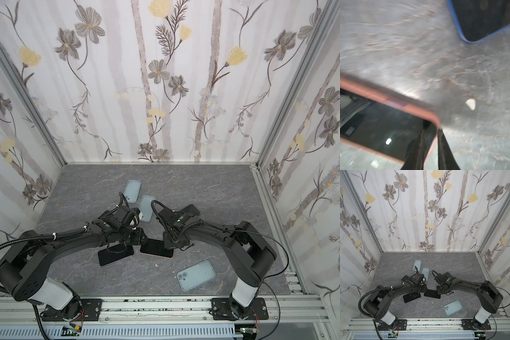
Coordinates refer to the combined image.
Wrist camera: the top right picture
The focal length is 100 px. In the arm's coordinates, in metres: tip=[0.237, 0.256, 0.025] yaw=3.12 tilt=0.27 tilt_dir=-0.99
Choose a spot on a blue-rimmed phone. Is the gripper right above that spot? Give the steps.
Blue-rimmed phone: pixel (482, 17)
Spot straight below the gripper: (431, 125)
Error right in the image ≈ 0.040 m
Error up in the image ≈ 0.099 m
Image right, in the arm's axes = (cos(yaw), sin(yaw)) = (cos(3.12), sin(3.12)) = (-1.000, 0.022)
Image up, in the arm's axes = (-sin(yaw), cos(yaw)) = (-0.022, -1.000)
Move = error right × image right + error up × image up = 0.040 × (-1.000, 0.022) + 0.099 × (-0.022, -1.000) = (-0.042, -0.098) m
Goal = tip + move = (0.237, 0.256) + (-0.042, -0.098) = (0.195, 0.158) m
Length of the move = √((-0.042)² + (-0.098)²) = 0.107 m
Lined up (within 0.02 m)? 0.107 ≥ 0.02, so no
